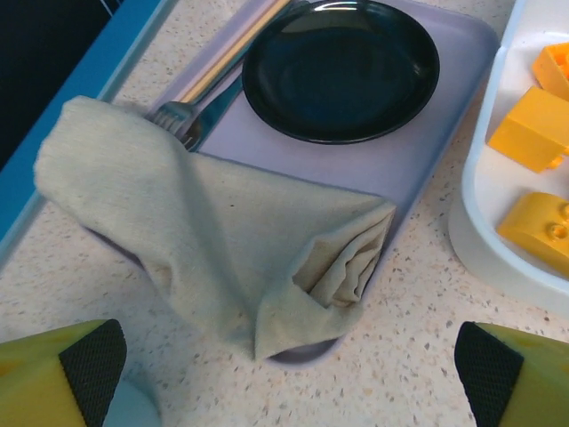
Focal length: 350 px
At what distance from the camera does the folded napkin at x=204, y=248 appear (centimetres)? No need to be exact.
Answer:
20 cm.
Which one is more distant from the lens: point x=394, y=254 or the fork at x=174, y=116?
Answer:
The fork at x=174, y=116.
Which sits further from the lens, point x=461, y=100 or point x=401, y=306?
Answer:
Point x=461, y=100.
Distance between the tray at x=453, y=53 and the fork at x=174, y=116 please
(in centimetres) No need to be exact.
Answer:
23 cm.
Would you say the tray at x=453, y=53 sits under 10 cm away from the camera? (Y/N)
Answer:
N.
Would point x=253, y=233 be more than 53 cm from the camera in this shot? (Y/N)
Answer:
N.
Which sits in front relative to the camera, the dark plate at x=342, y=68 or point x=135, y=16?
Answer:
The dark plate at x=342, y=68.
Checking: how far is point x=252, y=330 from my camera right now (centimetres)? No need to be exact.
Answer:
18 cm.
